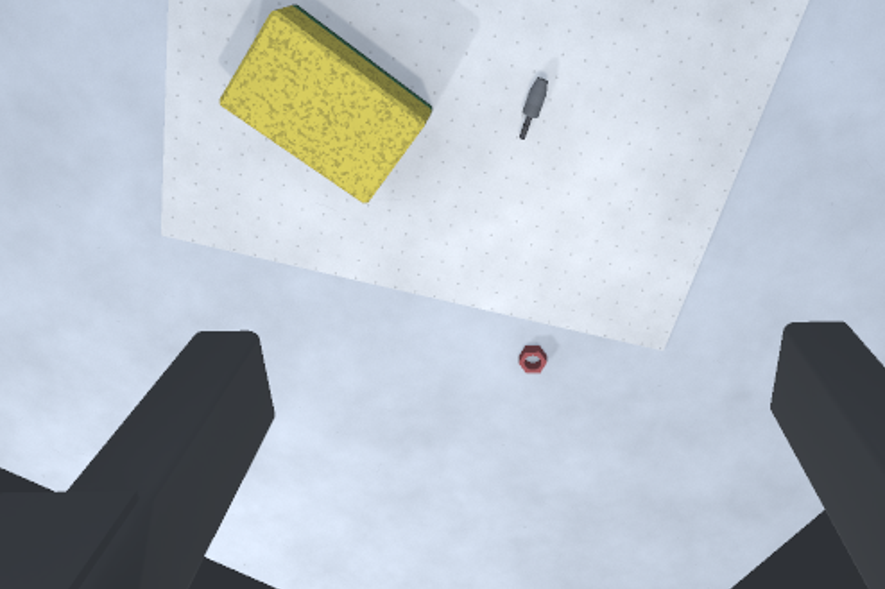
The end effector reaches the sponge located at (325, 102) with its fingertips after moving 96 millimetres left, 4 millimetres up and 229 millimetres forward.
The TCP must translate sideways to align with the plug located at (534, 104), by 9 millimetres right.
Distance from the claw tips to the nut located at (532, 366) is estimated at 314 millimetres.
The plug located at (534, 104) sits 361 millimetres from the camera.
